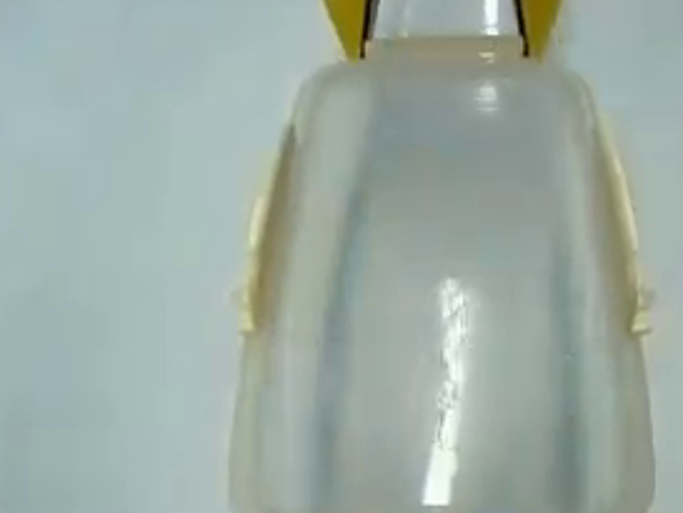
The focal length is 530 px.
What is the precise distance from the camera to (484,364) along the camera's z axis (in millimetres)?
183

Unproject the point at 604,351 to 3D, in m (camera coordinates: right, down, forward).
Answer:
(0.098, 0.035, 0.179)

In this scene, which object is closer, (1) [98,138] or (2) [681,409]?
(2) [681,409]

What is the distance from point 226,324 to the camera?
0.835ft

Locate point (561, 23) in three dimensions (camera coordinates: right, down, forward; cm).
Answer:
(14.4, -16.7, 32.3)

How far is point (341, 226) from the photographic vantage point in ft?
0.714

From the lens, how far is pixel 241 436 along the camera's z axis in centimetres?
20.8

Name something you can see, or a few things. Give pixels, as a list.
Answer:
- yellow side latches [263,228]
- clear container [441,321]
- white table [1,281]

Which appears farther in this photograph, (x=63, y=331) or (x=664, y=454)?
(x=63, y=331)

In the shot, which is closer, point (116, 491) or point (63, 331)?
point (116, 491)

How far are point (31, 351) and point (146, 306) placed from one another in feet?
0.290

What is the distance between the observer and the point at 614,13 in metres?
0.324

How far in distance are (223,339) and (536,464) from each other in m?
0.154

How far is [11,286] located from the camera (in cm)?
30.5

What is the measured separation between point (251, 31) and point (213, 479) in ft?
1.008

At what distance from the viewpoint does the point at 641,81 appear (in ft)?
0.936

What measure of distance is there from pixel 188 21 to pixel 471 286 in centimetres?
34.7

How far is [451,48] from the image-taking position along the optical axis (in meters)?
0.211
